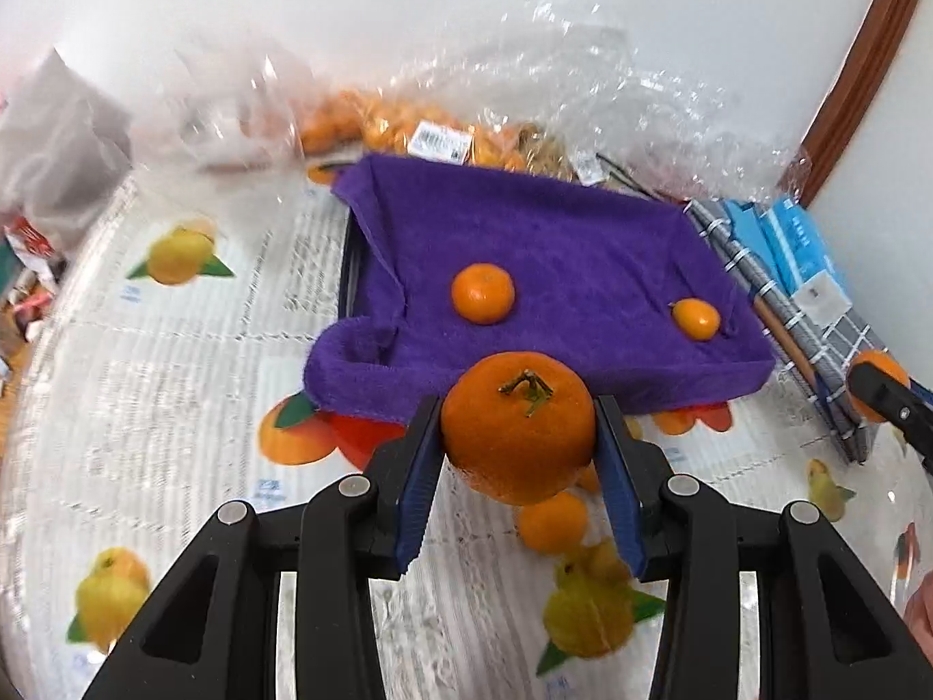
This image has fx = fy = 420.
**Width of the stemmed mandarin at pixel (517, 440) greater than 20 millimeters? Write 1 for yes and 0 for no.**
1

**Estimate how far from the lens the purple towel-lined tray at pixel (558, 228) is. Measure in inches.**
Roughly 15.0 inches from the viewpoint.

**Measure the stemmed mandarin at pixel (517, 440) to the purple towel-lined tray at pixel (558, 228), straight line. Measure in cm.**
30.2 centimeters

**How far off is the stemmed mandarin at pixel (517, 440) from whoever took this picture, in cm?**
Close to 9.6 centimeters.

